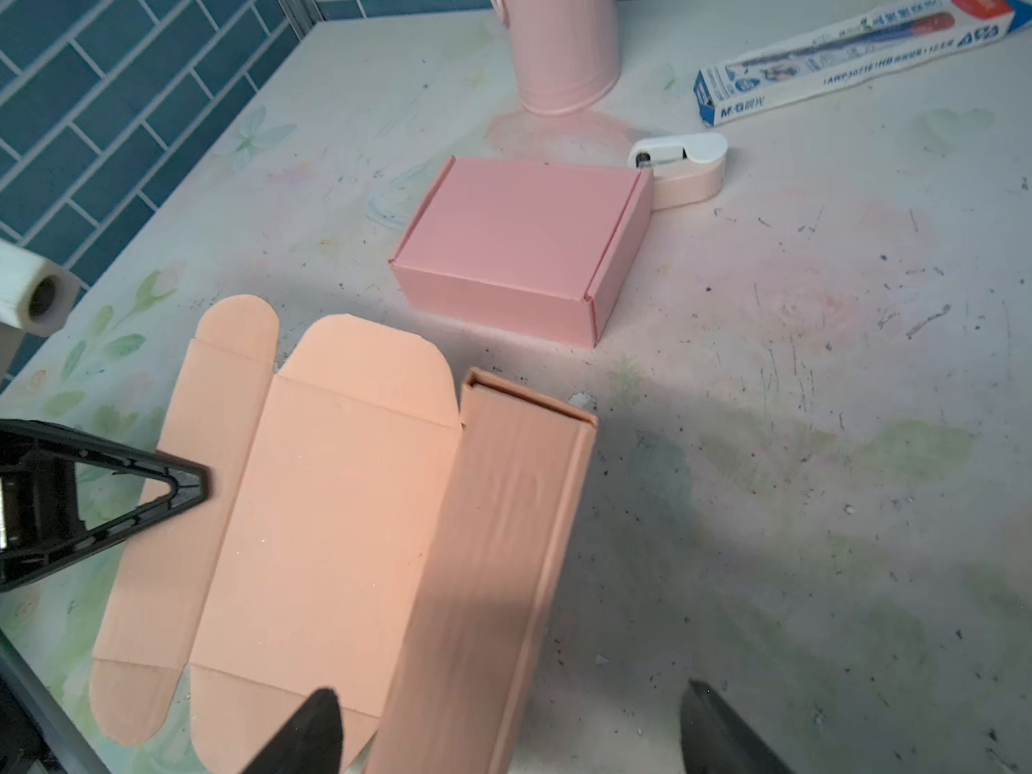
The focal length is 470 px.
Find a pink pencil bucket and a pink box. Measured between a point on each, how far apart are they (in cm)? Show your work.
Pink pencil bucket: pixel (563, 33), depth ≈ 36.6 cm
Pink box: pixel (521, 240), depth ≈ 30.5 cm
Offset across the image ≈ 17.7 cm
Depth offset = 36.6 − 30.5 = 6.1 cm
Total distance = √(offset across the image² + depth offset²) = √(17.7² + 6.1²) = 18.7 cm
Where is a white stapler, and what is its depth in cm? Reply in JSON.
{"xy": [684, 159], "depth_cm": 32.8}
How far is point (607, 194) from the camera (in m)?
0.301
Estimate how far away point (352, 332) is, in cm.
24.3
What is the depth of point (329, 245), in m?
0.432
